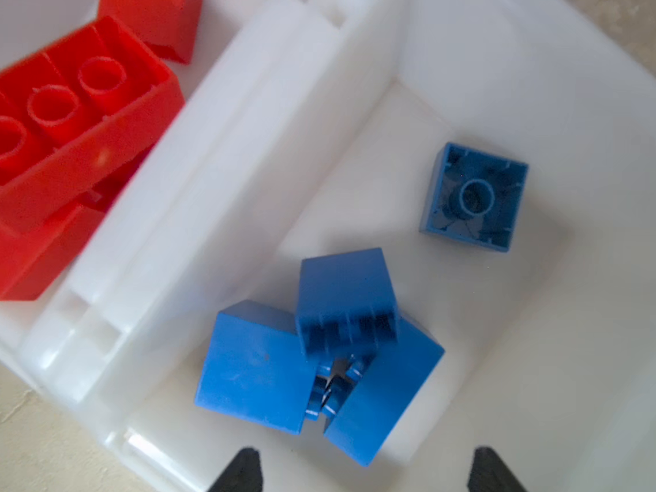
Q: Which way in the image would the blue brick at <347, 313> need to slide to cover the small blue lego at <474, 195>, right or left?
a. right
b. left
A: a.
Q: Which one, the blue brick at <347, 313> or the small blue lego at <474, 195>, is not the rightmost of the two?
a. the blue brick
b. the small blue lego
A: a.
